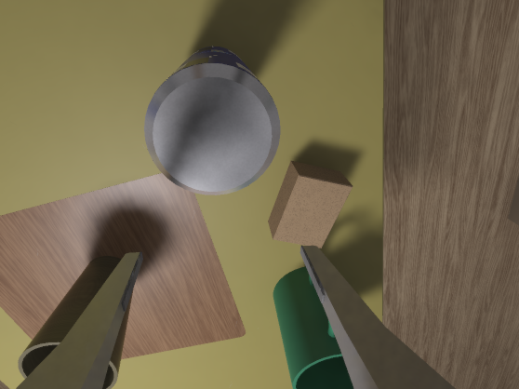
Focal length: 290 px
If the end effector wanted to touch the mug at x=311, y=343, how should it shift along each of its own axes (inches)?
3.1in to the right; 5.8in down; 2.4in forward.
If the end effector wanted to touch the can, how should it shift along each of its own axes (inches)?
0.1in to the left; 2.2in up; 0.1in forward.
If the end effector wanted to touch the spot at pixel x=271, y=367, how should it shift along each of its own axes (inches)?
2.9in to the right; 12.9in down; 6.1in forward.
